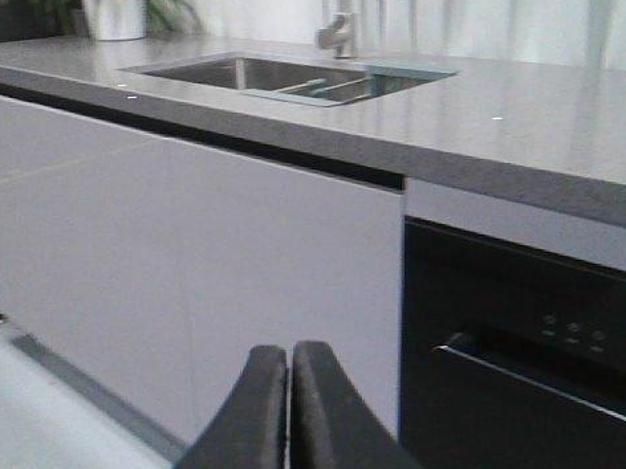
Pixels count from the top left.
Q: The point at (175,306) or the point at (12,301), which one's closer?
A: the point at (175,306)
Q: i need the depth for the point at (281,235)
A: 0.95 metres
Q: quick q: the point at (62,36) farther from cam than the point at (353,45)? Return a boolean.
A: true
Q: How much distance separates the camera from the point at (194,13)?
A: 1.87 metres
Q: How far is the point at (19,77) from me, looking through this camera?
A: 1.33 metres
